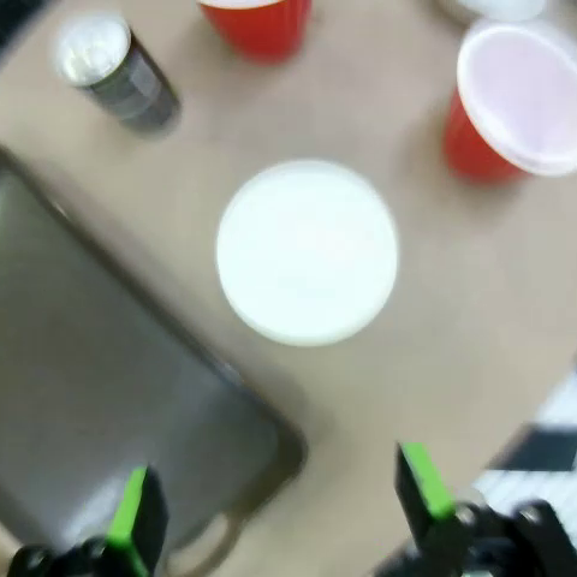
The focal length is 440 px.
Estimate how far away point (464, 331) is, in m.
0.29
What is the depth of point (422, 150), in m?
0.29
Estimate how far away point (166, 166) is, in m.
0.32
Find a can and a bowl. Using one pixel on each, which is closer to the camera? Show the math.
Can: pixel (116, 76), depth ≈ 23.3 cm
Bowl: pixel (305, 250), depth ≈ 25.8 cm
Compare the depths: 23.3 < 25.8
Answer: can
